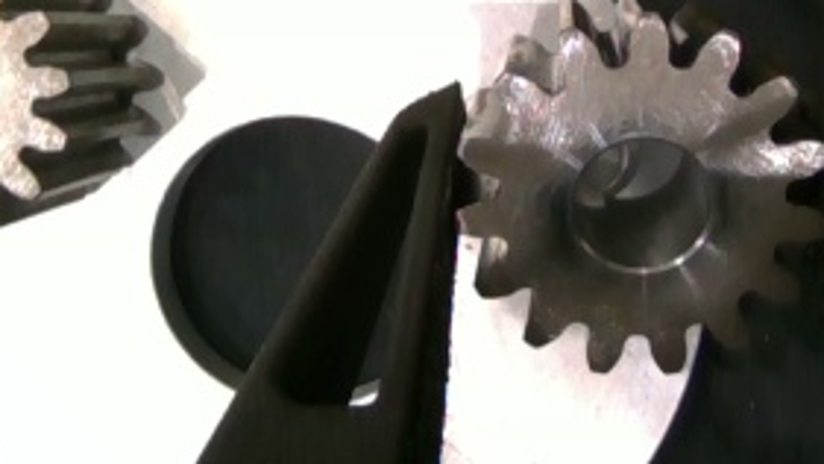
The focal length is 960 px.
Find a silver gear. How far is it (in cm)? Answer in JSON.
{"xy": [637, 215], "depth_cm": 11.3}
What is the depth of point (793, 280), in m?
0.109
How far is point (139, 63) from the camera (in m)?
0.146
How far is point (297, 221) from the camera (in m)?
0.165
